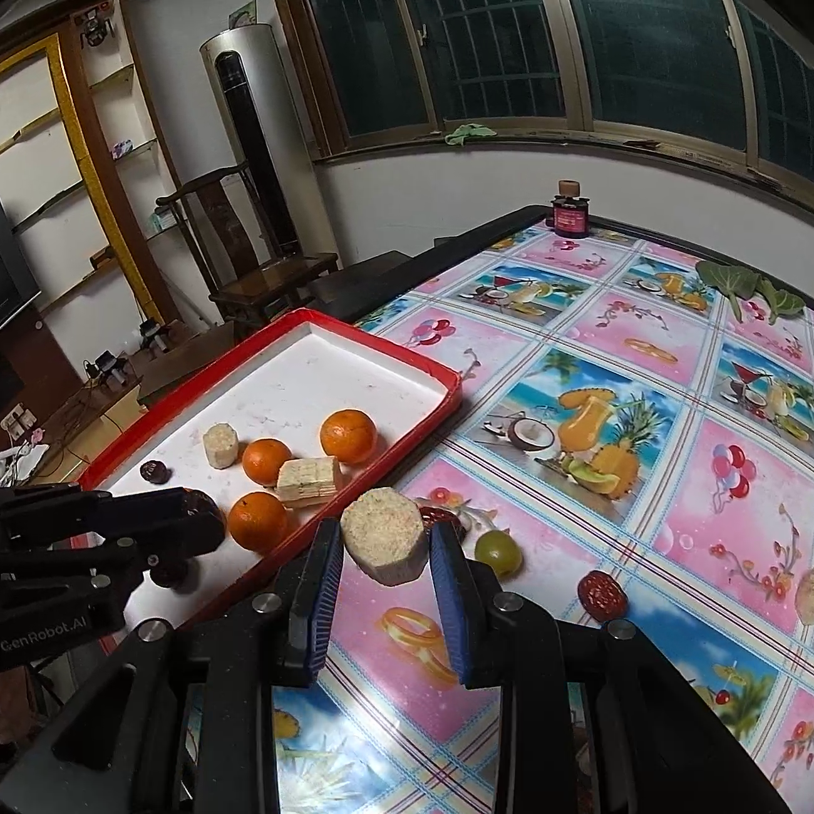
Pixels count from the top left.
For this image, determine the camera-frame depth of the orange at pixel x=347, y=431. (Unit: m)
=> 0.242
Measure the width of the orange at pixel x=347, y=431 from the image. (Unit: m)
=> 0.037
